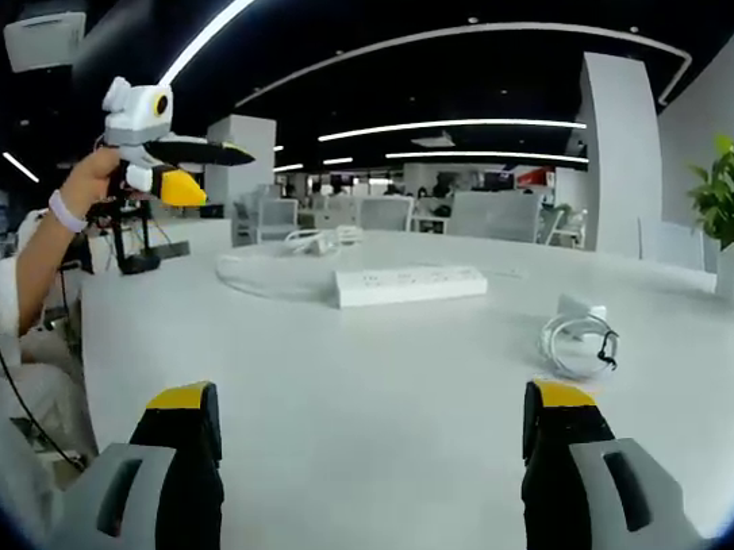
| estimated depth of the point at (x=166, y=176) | 186 mm |
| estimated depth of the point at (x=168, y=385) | 156 mm |
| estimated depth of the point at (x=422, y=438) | 133 mm |
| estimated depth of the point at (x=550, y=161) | 3912 mm |
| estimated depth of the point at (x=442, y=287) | 341 mm |
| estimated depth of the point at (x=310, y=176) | 4888 mm |
